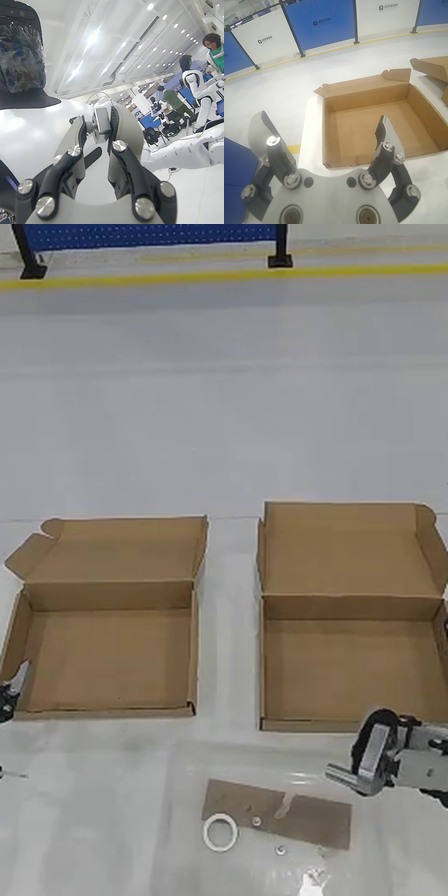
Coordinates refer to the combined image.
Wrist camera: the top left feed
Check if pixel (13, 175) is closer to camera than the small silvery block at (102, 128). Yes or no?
No.
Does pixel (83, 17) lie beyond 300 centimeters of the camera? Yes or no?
Yes.
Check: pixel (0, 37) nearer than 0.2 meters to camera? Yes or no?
No.
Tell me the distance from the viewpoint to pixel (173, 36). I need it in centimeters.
726.2 centimeters.
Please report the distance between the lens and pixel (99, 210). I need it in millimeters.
56 millimeters.
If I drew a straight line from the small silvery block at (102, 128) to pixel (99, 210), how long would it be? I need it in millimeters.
68 millimeters.
